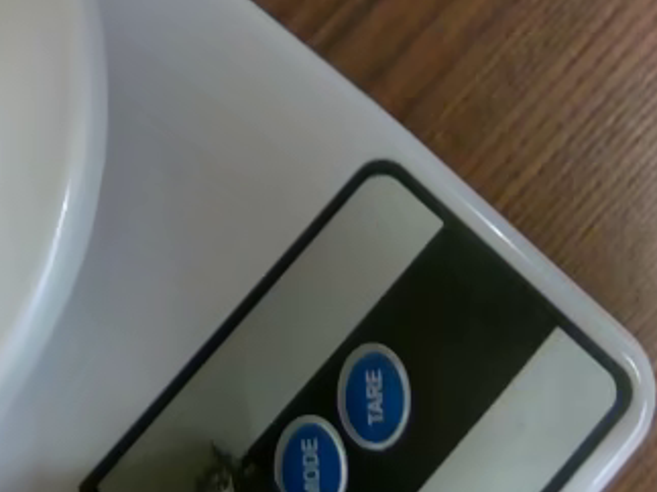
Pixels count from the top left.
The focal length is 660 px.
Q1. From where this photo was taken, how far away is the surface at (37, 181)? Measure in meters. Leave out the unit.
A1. 0.085

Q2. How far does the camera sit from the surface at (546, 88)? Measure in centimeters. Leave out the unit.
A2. 13.0

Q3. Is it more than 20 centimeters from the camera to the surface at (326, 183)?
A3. No.

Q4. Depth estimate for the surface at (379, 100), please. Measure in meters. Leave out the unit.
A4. 0.127

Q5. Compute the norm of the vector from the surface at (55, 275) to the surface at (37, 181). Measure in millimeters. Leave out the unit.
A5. 13

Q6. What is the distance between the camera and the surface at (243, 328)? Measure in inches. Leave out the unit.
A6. 3.8

